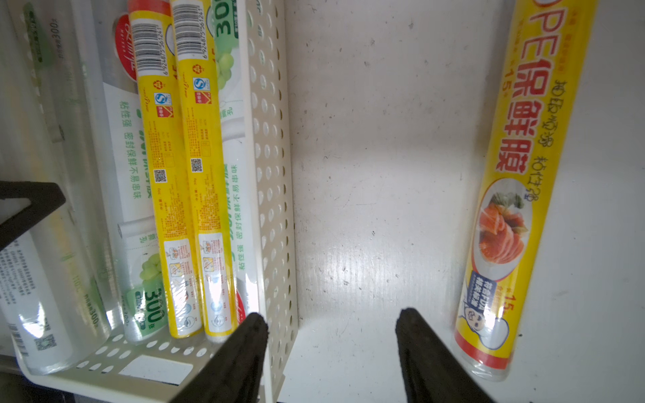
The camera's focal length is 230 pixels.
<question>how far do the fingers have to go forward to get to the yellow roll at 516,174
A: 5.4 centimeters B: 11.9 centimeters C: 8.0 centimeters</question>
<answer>C</answer>
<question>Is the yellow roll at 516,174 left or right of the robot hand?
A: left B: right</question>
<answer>B</answer>
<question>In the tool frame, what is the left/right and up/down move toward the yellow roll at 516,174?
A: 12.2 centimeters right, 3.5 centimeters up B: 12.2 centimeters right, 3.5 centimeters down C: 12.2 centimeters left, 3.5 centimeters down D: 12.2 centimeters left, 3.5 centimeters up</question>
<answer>A</answer>
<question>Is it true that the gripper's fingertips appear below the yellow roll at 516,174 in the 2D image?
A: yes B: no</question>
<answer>A</answer>
